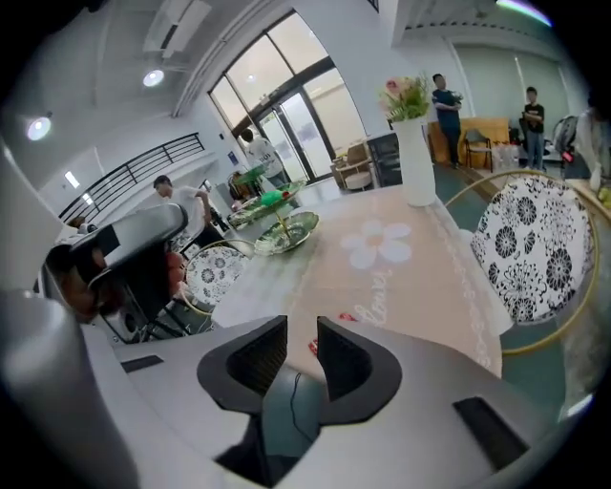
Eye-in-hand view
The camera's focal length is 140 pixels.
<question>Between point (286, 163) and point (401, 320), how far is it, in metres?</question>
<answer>It's about 4.491 m.</answer>
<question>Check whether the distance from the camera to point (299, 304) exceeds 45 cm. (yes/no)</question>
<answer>No.</answer>
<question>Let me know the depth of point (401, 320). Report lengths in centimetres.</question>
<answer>Approximately 17.8 cm.</answer>
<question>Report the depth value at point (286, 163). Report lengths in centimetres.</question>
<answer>Around 386.2 cm.</answer>
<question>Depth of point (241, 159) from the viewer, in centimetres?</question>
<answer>Roughly 386.8 cm.</answer>
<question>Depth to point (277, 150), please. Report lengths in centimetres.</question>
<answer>367.3 cm from the camera.</answer>
